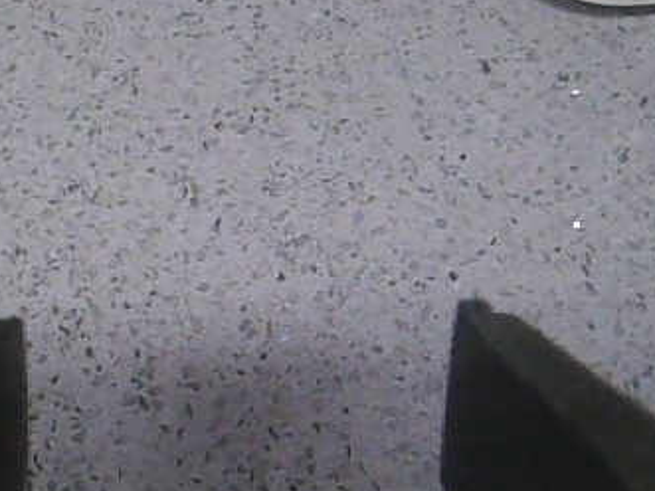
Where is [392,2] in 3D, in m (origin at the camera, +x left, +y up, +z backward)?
(-0.018, 0.065, -0.259)

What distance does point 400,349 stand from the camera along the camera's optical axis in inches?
8.85

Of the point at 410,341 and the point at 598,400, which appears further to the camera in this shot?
the point at 410,341

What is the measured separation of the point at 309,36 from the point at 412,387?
0.094m

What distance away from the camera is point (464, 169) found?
244mm

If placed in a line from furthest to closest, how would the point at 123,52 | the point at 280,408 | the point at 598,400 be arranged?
the point at 123,52, the point at 280,408, the point at 598,400

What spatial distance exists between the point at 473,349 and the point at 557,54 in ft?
0.543

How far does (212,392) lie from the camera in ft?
0.706

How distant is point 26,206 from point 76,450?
58mm

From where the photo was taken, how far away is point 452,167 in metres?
0.244

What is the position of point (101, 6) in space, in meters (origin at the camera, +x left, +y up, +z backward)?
(0.059, 0.062, -0.247)

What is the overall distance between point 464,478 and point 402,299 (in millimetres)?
114

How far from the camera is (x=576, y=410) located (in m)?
0.094

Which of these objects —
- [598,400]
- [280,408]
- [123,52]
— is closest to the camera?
[598,400]

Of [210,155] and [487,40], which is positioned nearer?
[210,155]

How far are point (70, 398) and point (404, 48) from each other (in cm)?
12.2

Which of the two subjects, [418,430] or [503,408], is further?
[418,430]

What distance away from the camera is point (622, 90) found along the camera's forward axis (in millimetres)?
258

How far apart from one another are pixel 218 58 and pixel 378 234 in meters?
0.062

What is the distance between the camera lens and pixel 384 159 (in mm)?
242

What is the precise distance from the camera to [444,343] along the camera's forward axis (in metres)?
0.226

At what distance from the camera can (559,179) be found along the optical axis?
0.808ft

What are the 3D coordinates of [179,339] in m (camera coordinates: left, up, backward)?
(0.033, -0.021, -0.218)
